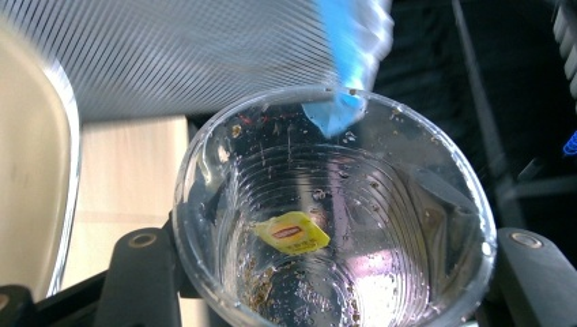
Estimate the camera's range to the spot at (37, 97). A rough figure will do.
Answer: around 12 centimeters
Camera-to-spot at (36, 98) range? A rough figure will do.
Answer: around 12 centimeters
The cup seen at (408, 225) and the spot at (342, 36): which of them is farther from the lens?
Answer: the spot at (342, 36)
